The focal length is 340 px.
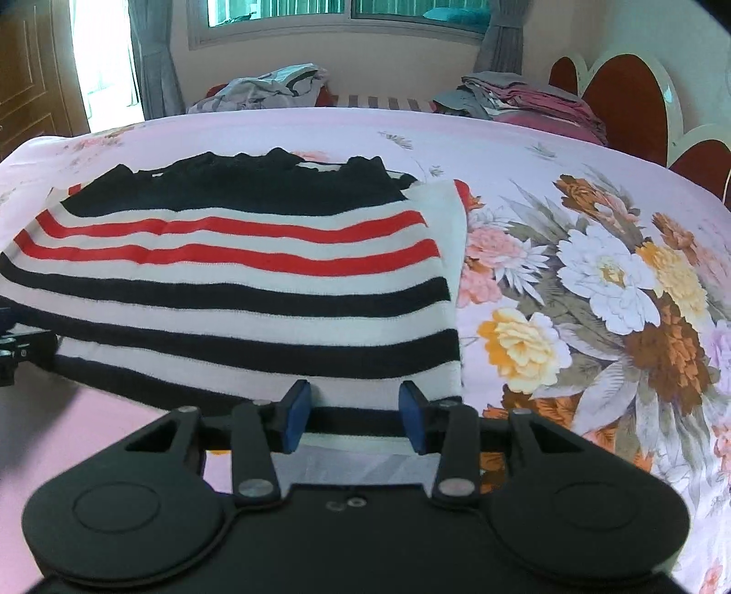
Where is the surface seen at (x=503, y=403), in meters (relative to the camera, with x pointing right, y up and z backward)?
(0.079, -0.051, -0.172)

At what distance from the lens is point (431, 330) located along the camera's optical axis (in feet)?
0.617

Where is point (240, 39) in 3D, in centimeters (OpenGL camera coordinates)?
(-63.9, 145.0, -128.9)

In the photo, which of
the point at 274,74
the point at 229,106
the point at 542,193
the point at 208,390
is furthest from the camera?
the point at 274,74

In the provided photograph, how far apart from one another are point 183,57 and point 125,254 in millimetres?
1919

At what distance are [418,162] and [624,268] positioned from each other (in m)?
0.253

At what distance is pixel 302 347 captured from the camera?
0.183m

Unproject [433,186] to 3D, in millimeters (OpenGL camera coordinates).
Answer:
(66, 113, -288)

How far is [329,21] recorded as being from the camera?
1.269m

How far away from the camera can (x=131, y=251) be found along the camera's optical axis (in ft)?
0.751

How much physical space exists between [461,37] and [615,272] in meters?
1.796

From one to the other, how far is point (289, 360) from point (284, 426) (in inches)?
3.43

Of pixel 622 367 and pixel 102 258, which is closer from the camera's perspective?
pixel 622 367

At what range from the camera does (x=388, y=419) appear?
0.519 ft

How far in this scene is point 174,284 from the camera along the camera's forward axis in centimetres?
20.9

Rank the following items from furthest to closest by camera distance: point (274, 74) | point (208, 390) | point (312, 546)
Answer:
point (274, 74) > point (208, 390) > point (312, 546)

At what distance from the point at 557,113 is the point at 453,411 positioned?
3.699ft

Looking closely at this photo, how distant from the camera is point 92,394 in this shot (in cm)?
15.5

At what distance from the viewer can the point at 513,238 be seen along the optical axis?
0.903 ft

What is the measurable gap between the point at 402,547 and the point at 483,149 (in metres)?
0.468

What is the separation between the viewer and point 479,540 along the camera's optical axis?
0.141 feet

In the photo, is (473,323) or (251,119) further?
(251,119)

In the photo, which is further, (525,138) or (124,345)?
(525,138)
